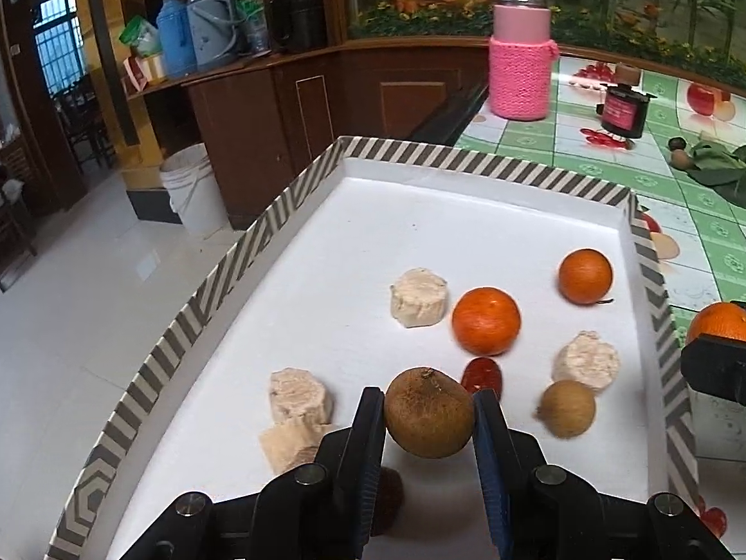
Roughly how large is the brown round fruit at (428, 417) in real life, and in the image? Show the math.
Actual span ≈ 2.6 cm
Edges: (428, 367), (428, 457)
Span in pixels = 457 - 367 = 90 px
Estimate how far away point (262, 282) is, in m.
0.216
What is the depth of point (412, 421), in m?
0.103
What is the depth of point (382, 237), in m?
0.251
